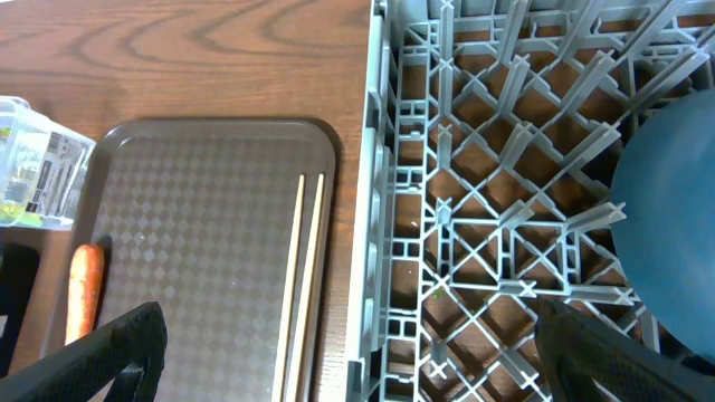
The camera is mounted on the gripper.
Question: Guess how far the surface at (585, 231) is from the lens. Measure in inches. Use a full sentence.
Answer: Looking through the camera, the surface at (585, 231) is about 11.6 in away.

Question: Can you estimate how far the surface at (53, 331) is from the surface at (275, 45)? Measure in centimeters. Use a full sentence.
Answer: Taking depth into account, the surface at (275, 45) and the surface at (53, 331) are 40.4 cm apart.

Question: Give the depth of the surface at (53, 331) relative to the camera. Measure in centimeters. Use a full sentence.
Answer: From the lens, the surface at (53, 331) is about 39.6 cm away.

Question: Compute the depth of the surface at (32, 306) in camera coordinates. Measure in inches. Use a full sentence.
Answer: In camera coordinates, the surface at (32, 306) has a depth of 16.2 in.

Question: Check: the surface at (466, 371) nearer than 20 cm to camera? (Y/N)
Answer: N

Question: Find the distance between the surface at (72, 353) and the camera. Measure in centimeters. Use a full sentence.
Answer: The surface at (72, 353) lies at roughly 6.4 cm from the camera.

